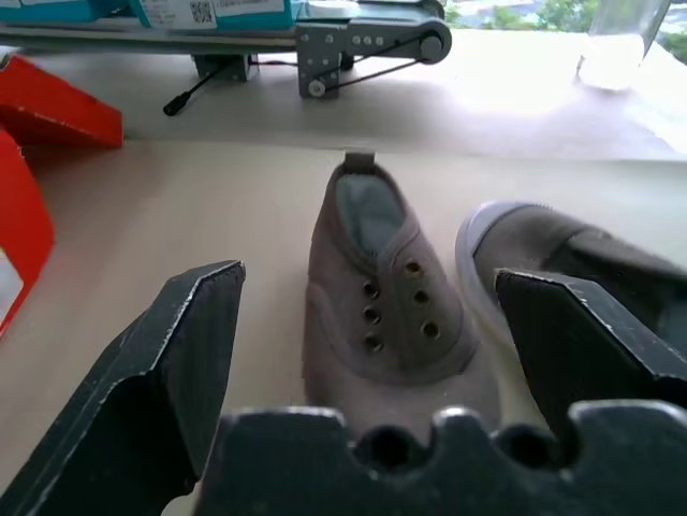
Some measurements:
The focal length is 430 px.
Seen from the camera, the surface at <616, 75> lies at a depth of 43.5 cm.
In terms of distance to the camera, between the surface at <371, 284> and the surface at <539, 339> the larger belongs to the surface at <371, 284>.
Depth-wise, the surface at <446, 292> exceeds the surface at <543, 282> by 10.4 cm.
The real-world distance between the surface at <190, 304> and the surface at <616, 75> is approximately 51.9 cm.
Measured from the camera, the surface at <600, 301> is 7.2 cm away.
The photo places the surface at <190, 304> at a depth of 7.1 cm.
